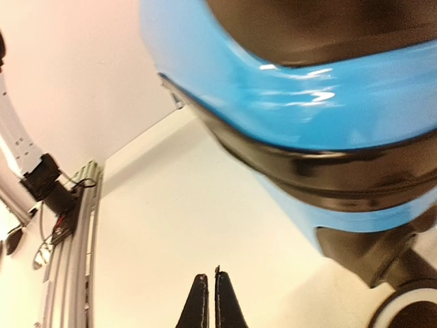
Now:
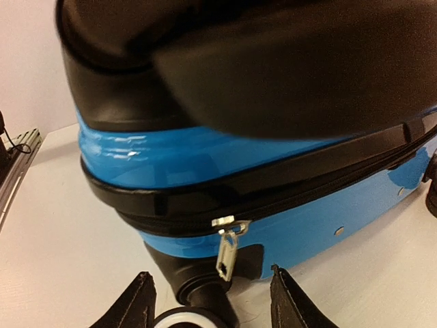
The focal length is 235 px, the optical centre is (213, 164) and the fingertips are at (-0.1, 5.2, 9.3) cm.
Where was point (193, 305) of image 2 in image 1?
[397, 283]
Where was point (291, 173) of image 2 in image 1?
out of view
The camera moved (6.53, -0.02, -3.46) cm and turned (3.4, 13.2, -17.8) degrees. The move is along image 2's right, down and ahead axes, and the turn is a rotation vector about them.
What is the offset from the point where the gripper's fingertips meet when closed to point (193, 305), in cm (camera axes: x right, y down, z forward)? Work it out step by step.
Same point in image 1: (397, 283)
Lens distortion: too large to triangulate
Estimated depth ≈ 13.0 cm
Right of the camera ≈ -1.3 cm
Down from the camera ≈ 8.9 cm
From the fingertips = (right, down, depth) - fingertips = (-1.3, 8.9, 13.0) - (-0.1, 5.2, 9.3) = (-1.2, 3.7, 3.7) cm
Would closing now pinch that exact spot? no
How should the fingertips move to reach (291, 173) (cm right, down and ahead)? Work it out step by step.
Same point in image 1: out of view, so can't triangulate
Estimated depth ≈ 9.9 cm
Right of the camera = (x - centre x) × depth / focal length = (291 - 213) × 9.9 / 235 = 3.3 cm
Down from the camera = (y - centre y) × depth / focal length = (173 - 164) × 9.9 / 235 = 0.4 cm
From the fingertips = (right, down, depth) - fingertips = (3.3, 0.4, 9.9) - (-0.1, 5.2, 9.3) = (3.4, -4.8, 0.6) cm
Would closing now pinch that exact spot? no
